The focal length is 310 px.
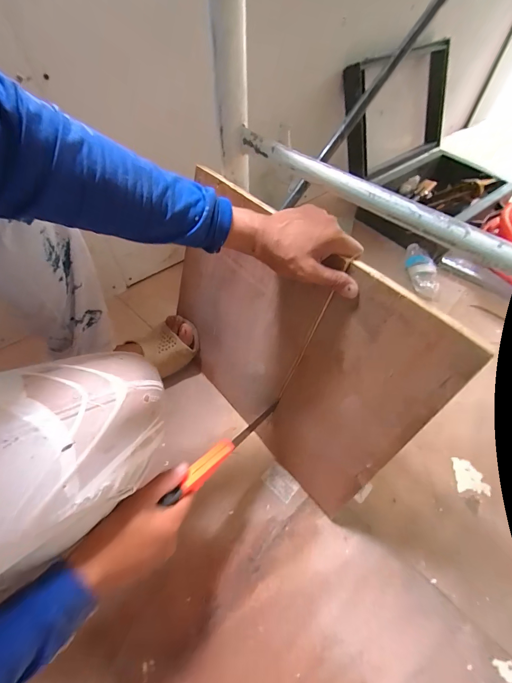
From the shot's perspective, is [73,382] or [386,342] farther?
[386,342]

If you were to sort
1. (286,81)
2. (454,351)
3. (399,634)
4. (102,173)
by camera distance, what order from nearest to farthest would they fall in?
(102,173)
(454,351)
(399,634)
(286,81)

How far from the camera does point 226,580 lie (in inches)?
18.36

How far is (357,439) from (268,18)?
109.3cm

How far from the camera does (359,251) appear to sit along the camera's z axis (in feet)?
1.201

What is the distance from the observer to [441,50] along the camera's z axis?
0.926 meters

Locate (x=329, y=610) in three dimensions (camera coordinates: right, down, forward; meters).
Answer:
(0.105, 0.384, 0.444)

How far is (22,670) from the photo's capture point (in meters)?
0.253

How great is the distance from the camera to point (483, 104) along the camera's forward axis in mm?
1392

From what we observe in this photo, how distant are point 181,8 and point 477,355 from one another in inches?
19.92

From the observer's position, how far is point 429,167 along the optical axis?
106.0 cm

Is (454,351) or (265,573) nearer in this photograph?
(454,351)

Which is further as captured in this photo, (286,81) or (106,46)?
(286,81)

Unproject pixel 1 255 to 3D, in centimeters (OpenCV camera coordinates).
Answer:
(-28.9, -9.8, 35.3)

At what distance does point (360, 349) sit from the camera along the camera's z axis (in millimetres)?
382

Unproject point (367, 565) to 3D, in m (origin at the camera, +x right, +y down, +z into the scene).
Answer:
(0.170, 0.343, 0.475)

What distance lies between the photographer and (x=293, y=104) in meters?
1.195

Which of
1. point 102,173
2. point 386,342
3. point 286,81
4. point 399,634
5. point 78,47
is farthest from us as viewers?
point 286,81

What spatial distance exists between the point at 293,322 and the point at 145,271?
1.712 ft

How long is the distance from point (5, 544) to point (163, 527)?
144mm

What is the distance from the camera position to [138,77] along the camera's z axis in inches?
19.67

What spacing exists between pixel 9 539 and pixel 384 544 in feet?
1.640

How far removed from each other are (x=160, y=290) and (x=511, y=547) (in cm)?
88.2
